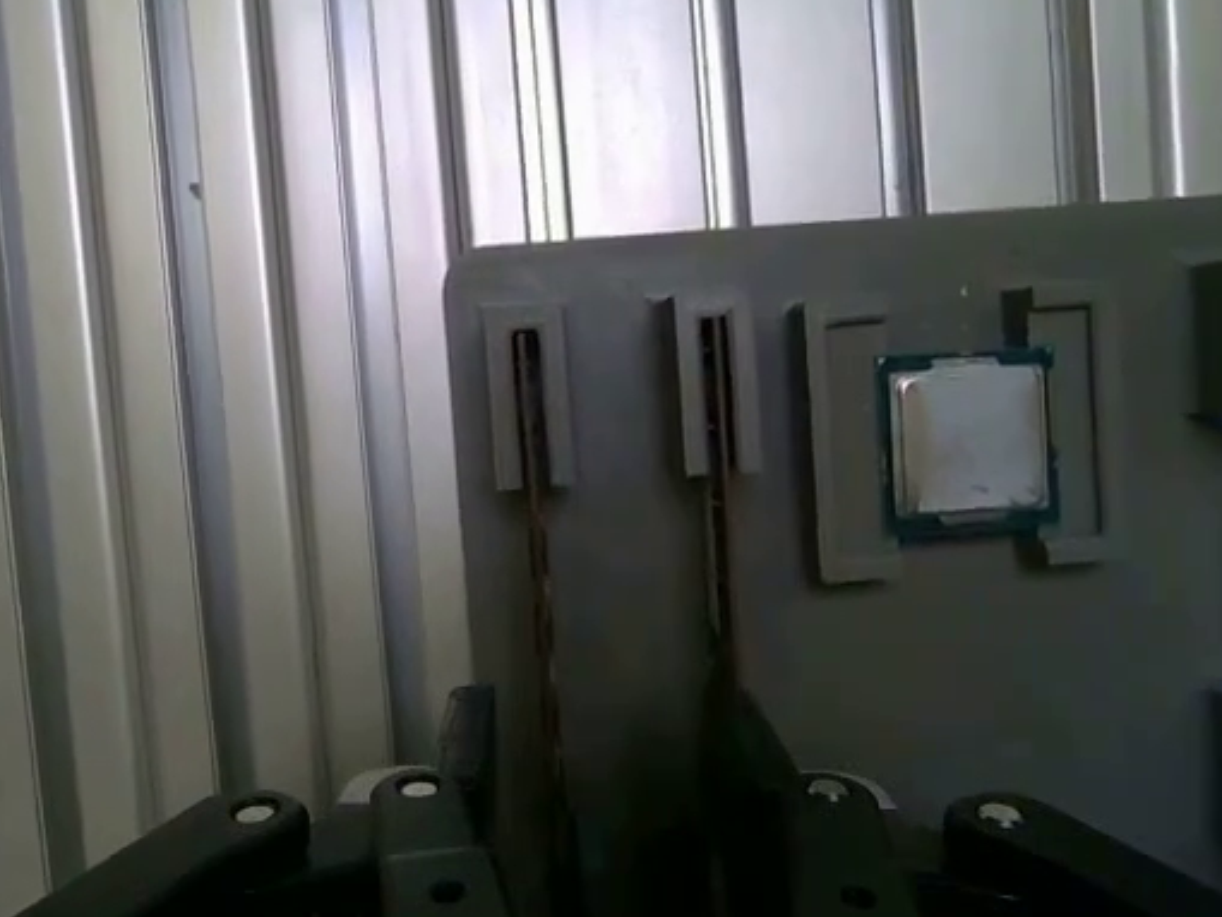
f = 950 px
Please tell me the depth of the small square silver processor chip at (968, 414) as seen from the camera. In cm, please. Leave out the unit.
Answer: 19.2
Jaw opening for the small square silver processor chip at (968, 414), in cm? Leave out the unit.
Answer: 3.3
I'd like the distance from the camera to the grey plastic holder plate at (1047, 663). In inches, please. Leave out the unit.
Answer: 8.1
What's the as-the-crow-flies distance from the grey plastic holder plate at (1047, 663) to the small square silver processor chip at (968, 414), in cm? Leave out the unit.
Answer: 6.1
